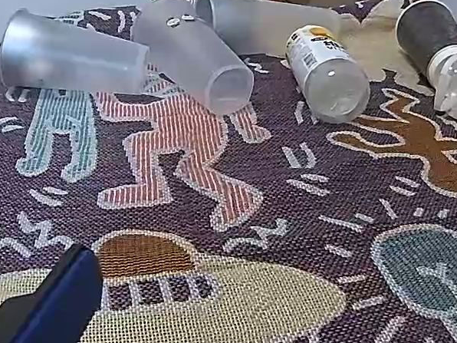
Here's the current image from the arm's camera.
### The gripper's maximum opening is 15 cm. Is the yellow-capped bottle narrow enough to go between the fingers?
yes

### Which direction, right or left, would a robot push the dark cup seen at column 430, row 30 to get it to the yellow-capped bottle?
left

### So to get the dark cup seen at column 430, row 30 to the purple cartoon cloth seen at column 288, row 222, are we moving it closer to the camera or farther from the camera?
closer

